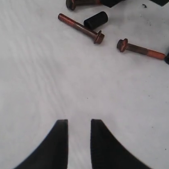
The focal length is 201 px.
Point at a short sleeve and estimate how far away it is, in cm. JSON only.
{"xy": [95, 20], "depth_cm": 28.9}
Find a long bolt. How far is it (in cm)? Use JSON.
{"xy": [81, 28], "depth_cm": 28.6}
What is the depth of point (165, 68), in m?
0.297
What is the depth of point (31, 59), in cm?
26.2
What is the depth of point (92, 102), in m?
0.256
